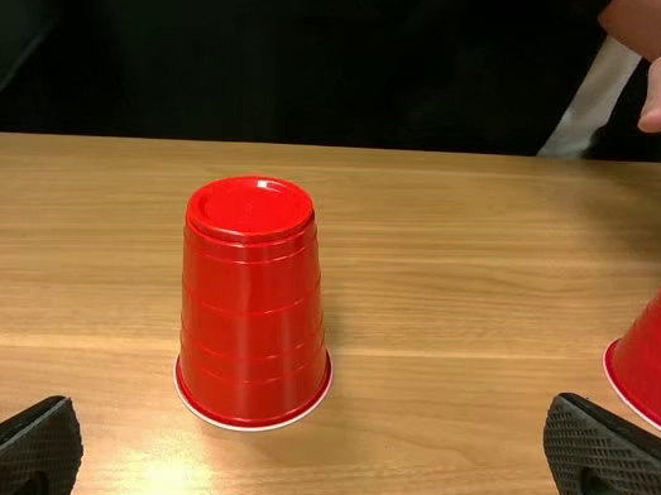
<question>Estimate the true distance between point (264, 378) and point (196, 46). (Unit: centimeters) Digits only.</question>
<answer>51.8</answer>
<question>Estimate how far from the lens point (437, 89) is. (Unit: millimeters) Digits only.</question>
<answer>653</answer>
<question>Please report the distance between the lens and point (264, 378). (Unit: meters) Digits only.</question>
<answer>0.251</answer>
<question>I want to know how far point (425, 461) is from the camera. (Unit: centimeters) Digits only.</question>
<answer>25.5</answer>
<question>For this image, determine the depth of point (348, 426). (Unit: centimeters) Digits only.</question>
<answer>26.9</answer>
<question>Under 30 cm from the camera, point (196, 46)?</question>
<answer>No.</answer>
